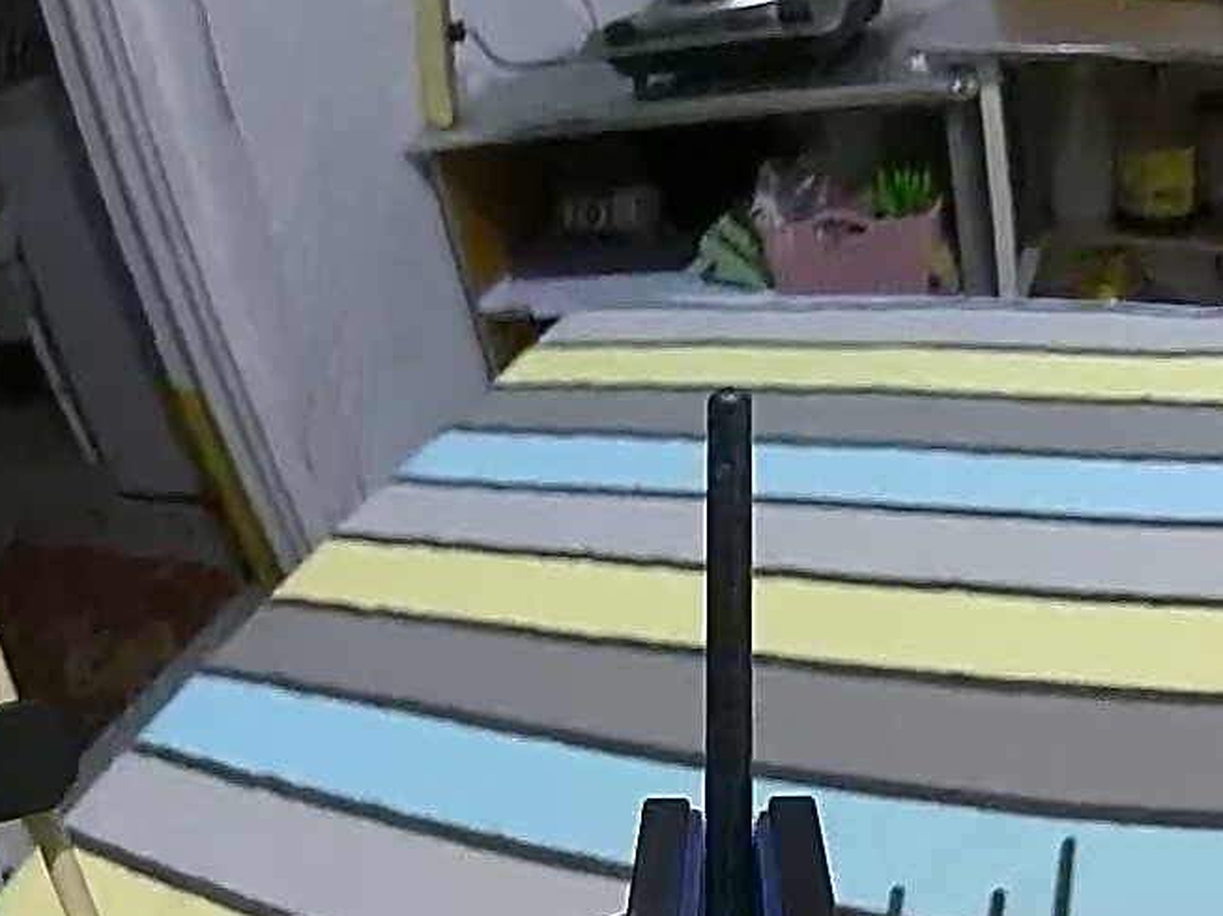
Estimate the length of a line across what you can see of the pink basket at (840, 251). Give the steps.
True span ≈ 21.2 cm
Edges: (766, 254), (945, 251)
Span in pixels = sqrt((945 - 766)^2 + (254 - 251)^2) = 179 px
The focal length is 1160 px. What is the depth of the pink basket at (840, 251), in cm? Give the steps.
Distance = focal length * true span / span in pixels = 1160 * 21.2 / 179 = 137.4 cm
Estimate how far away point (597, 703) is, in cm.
41.2
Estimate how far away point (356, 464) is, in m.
1.46
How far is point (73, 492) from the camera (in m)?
2.29
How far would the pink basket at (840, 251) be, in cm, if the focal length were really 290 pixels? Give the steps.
Distance = focal length * true span / span in pixels = 290 * 21.2 / 179 = 34.3 cm
